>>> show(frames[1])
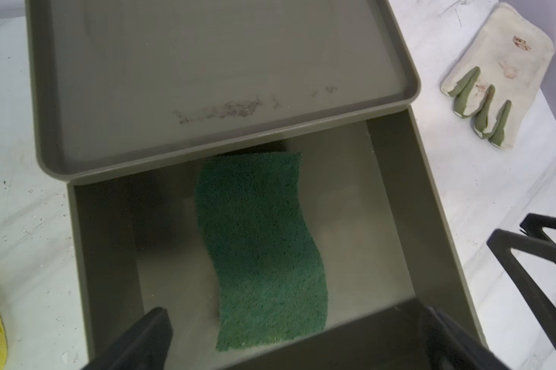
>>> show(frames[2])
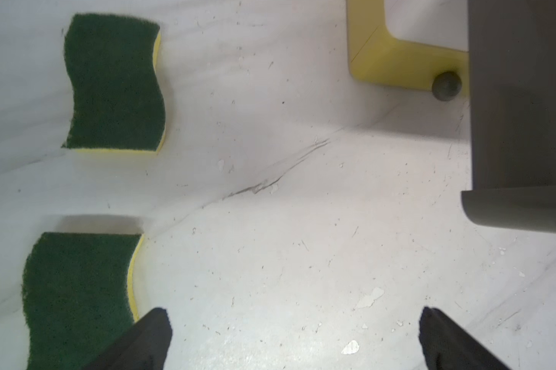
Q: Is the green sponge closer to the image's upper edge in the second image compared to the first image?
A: Yes.
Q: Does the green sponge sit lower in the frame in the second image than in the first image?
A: No.
